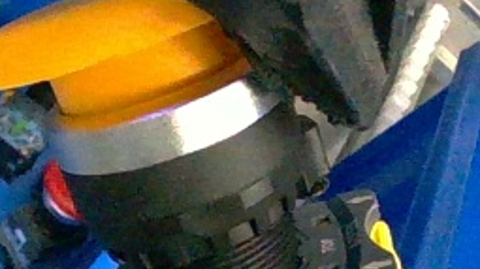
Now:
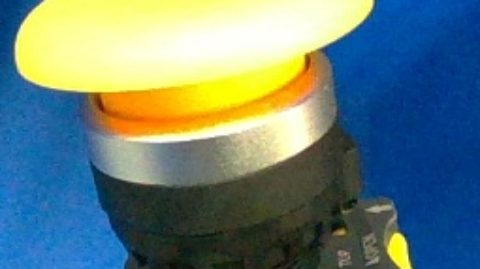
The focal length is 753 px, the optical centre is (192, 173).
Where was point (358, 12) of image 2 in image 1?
moved
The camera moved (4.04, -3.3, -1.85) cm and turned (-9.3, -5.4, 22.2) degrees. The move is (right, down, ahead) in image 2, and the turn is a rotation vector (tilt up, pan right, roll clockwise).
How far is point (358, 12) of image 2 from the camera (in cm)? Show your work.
Same point in image 1: it moved, so can't triangulate
Depth ≈ 8.0 cm
